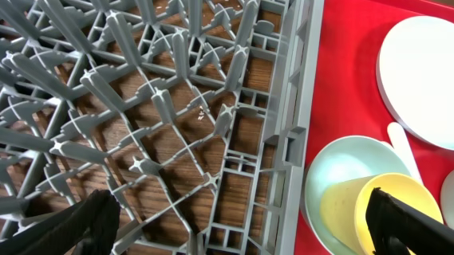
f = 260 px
[request] Ignoring left-right and up-down, how far ahead of the fingers along the tool axis is the yellow bowl at x=347, y=199? Round it. Reply in plain English.
[reply] That'd be 0.09 meters.
[request] To center the gripper on the yellow bowl at x=347, y=199, go left or right? Reply in plain English.
[reply] right
